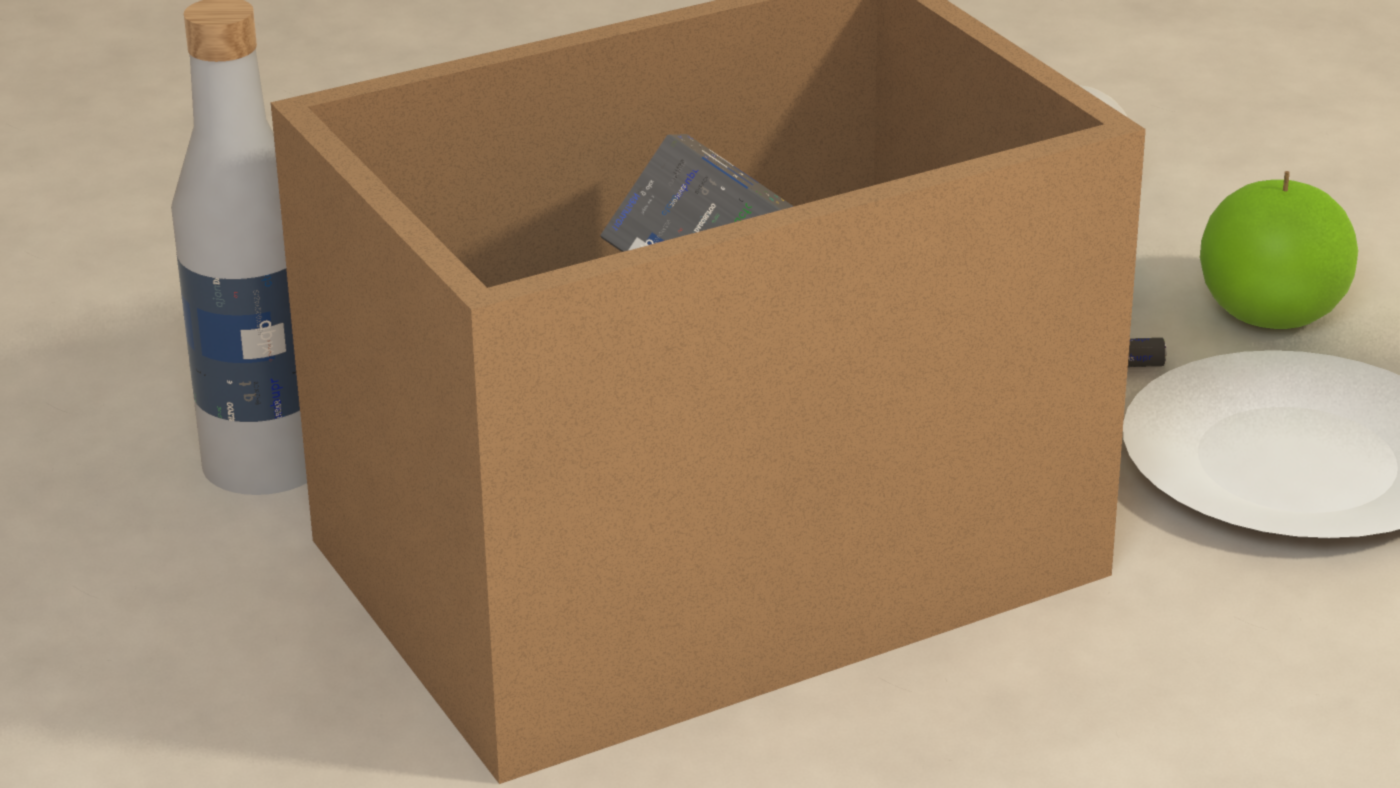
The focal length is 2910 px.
How far does the bottle located at (235, 264) lie from the point of view of this shot? Tell me briefly.
=> Estimated at 1.29m.
The spot at pixel (526, 121): more than 2m from the lens or not?
=> No
Along the viewing direction, how far away is the plate located at (1275, 441)? Tell me briefly.
=> 1.38m, roughly.
